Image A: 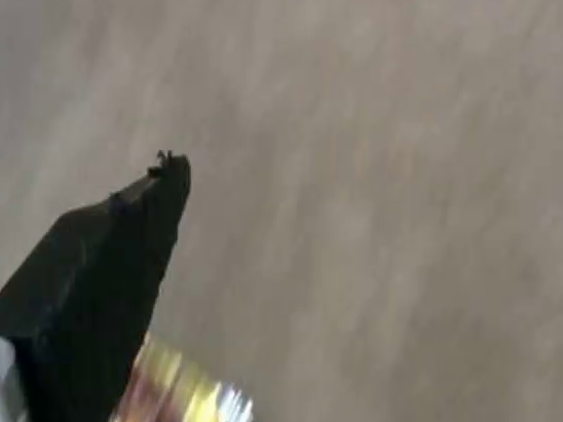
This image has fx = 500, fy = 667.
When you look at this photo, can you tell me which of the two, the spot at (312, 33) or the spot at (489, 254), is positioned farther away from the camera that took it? spot at (312, 33)
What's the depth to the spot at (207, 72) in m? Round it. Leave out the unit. 0.47
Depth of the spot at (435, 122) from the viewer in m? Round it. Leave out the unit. 0.43
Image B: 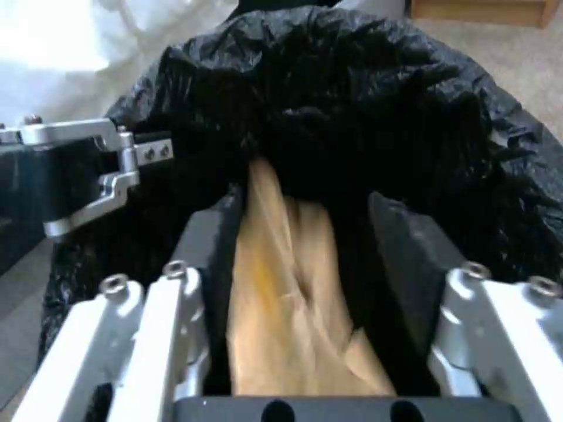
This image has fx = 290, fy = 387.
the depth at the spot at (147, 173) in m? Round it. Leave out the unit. 0.20
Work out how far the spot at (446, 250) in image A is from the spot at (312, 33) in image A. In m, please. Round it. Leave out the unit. 0.19
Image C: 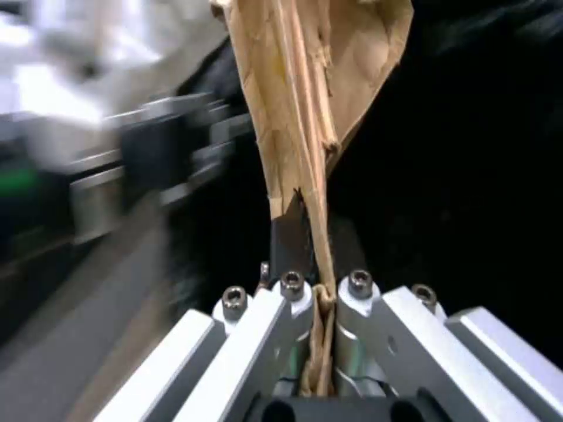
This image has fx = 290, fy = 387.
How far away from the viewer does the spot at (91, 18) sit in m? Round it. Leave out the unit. 0.39
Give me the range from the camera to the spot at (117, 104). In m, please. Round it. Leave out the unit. 0.44
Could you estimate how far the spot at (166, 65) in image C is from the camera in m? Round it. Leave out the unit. 0.48
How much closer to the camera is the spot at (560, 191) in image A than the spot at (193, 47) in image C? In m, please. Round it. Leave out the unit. 0.11
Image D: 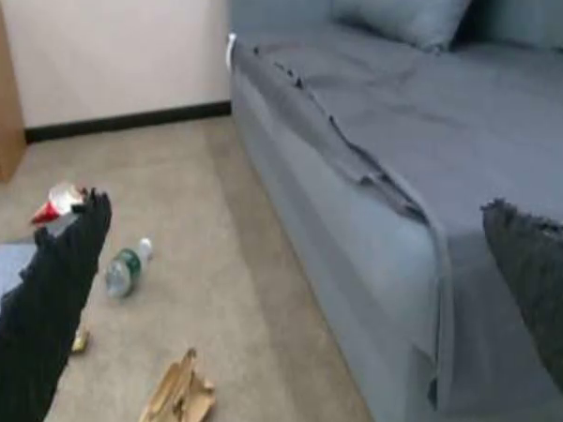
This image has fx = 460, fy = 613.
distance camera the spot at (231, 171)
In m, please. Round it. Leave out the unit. 1.50
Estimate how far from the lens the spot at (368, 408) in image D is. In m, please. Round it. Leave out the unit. 0.74
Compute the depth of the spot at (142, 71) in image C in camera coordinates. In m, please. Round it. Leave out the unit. 0.45
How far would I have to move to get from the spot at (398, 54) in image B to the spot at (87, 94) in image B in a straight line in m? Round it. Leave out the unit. 0.45
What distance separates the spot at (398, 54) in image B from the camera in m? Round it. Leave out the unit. 0.18
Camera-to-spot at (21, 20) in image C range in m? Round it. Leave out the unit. 0.35
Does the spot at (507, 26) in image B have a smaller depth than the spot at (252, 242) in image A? Nope
